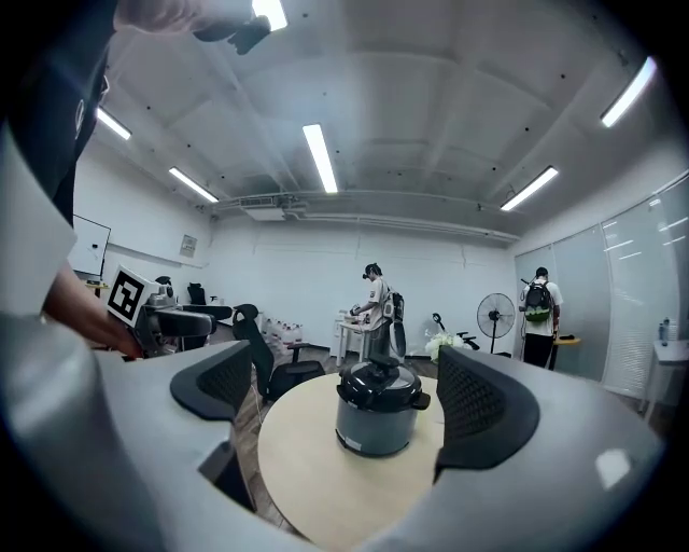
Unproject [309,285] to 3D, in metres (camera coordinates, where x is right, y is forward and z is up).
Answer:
(-0.750, 3.562, -0.337)

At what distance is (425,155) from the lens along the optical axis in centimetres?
245.3

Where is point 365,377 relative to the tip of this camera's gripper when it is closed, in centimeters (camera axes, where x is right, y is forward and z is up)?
(7.0, 30.4, -25.3)

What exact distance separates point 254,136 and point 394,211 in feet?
10.60

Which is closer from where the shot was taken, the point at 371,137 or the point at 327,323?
the point at 371,137

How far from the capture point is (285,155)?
2.60 m

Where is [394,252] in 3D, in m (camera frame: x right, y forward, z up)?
(1.133, 3.486, 0.379)

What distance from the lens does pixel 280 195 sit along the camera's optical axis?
10.582ft

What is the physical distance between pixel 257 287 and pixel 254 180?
250.9cm

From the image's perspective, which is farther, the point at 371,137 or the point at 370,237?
the point at 370,237

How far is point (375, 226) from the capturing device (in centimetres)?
366.1

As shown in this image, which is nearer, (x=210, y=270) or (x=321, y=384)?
(x=321, y=384)

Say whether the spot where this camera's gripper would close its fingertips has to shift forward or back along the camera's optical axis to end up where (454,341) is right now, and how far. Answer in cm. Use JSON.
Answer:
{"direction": "forward", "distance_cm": 39.6}

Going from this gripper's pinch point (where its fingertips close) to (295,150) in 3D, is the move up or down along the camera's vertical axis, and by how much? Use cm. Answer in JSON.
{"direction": "up", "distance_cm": 220.8}

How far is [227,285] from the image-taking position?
12.584 ft

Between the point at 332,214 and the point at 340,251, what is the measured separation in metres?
0.86

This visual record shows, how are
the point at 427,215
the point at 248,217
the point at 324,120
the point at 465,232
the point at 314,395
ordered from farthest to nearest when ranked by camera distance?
the point at 248,217, the point at 427,215, the point at 465,232, the point at 324,120, the point at 314,395

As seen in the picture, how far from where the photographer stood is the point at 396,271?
340.3 cm

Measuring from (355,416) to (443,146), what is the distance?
10.914ft

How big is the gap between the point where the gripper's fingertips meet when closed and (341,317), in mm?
3120

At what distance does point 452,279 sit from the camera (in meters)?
3.20

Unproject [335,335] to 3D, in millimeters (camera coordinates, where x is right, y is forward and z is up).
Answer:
(-152, 3016, -1274)

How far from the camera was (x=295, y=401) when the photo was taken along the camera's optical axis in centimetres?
56.6

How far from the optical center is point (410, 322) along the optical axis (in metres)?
3.16

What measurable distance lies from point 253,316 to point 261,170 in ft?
9.95

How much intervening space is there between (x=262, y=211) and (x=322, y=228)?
4.801 ft

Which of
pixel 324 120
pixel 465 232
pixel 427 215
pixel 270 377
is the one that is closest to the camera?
pixel 270 377
